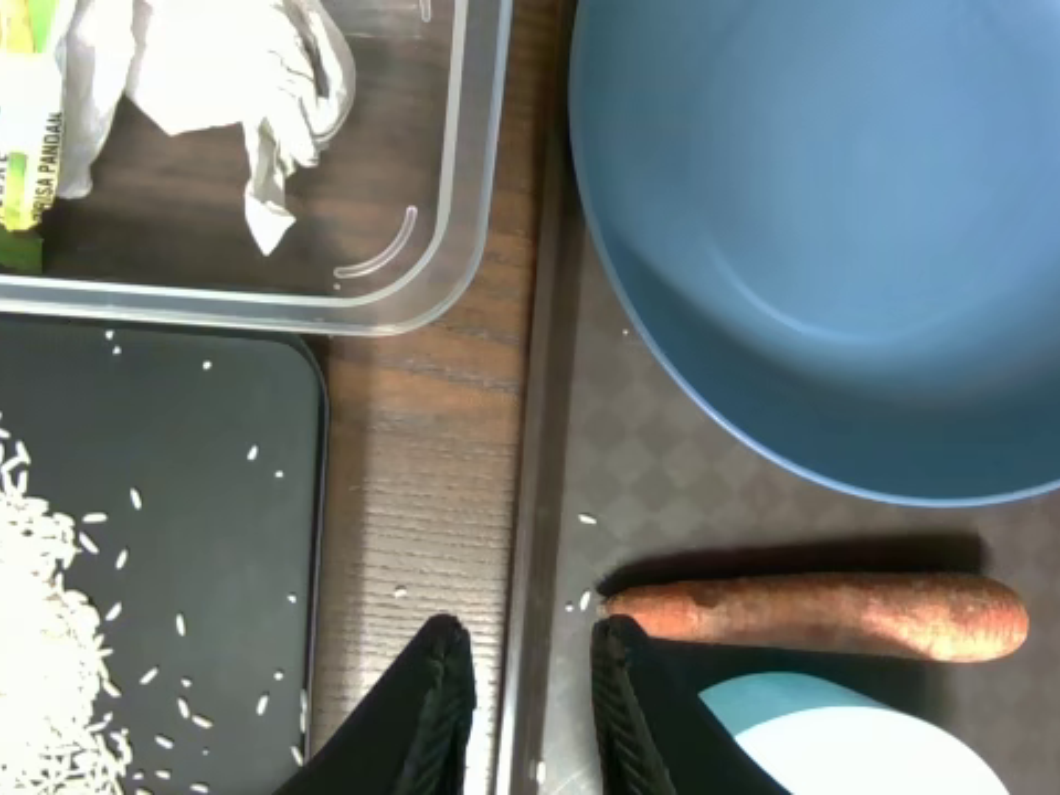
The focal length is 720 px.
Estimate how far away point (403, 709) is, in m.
0.067
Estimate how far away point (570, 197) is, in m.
0.217
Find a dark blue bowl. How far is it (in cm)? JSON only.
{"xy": [904, 179], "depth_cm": 22.5}
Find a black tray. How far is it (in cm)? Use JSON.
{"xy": [133, 420], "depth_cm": 21.0}
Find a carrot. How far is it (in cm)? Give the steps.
Position in the image: (924, 617)
Edge pixels: (817, 575), (817, 650)
Size in pixels = 650 − 575 = 75 px
Actual size ≈ 2.2 cm
Distance = focal length × actual size ÷ size in pixels = 720 × 2.2 ÷ 75 = 21.1 cm
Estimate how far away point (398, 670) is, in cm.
7.5
